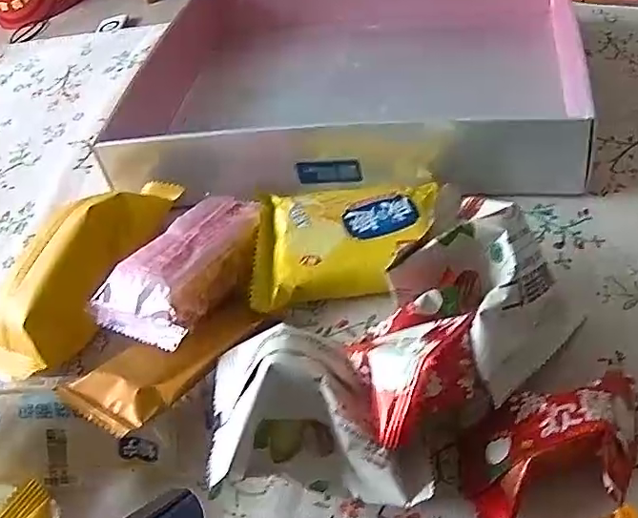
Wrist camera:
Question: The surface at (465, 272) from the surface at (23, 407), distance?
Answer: roughly 171 mm

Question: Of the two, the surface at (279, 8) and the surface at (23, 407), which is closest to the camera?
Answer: the surface at (23, 407)

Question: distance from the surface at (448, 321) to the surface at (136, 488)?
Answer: roughly 143 mm

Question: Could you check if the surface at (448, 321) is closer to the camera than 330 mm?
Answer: yes

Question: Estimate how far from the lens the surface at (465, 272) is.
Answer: roughly 246 mm

